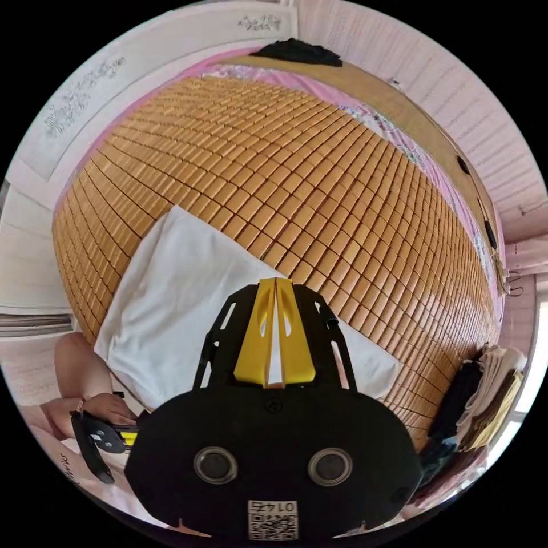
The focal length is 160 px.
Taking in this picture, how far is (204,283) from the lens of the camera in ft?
0.709

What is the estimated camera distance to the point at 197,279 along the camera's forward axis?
0.706 ft

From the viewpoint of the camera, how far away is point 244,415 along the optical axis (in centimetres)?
4.0
